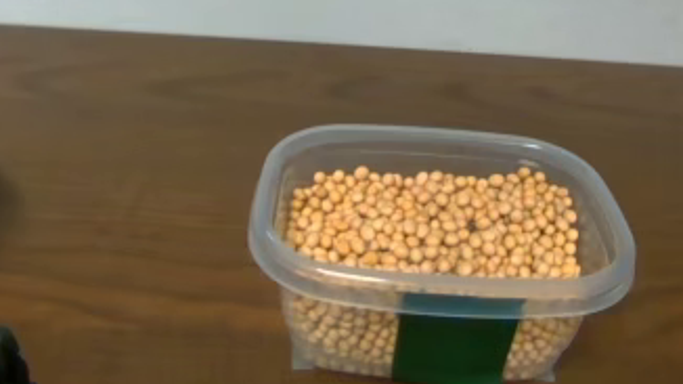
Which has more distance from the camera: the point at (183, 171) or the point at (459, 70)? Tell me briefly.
the point at (459, 70)
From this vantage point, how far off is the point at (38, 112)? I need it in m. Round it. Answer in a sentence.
It's about 0.49m away.
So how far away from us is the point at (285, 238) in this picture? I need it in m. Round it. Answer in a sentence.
Its depth is about 0.29m.
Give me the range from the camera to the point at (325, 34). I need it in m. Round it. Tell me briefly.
Maybe 0.61m.
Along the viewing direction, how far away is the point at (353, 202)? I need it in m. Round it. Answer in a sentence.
The depth is 0.32m.
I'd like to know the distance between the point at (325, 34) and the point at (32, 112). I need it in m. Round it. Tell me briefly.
Best guess: 0.26m.
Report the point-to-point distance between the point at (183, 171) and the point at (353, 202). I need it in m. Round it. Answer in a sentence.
They're about 0.16m apart.
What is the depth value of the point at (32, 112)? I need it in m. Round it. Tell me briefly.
Close to 0.49m.
